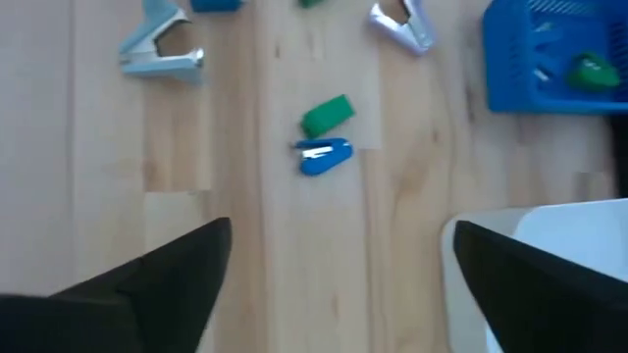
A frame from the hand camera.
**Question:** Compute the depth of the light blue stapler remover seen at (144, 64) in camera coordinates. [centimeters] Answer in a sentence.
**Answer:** It's about 20.6 centimeters away.

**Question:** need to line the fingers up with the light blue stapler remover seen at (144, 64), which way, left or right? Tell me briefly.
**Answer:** The light blue stapler remover seen at (144, 64)? left.

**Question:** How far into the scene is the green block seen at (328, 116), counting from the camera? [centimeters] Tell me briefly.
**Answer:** 22.5 centimeters or so.

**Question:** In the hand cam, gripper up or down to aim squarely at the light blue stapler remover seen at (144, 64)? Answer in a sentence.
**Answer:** Nudge it up.

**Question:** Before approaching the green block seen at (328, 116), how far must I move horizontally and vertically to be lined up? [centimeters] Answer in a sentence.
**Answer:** Adjust 0.2 centimeters to the left and 1.8 centimeters up.

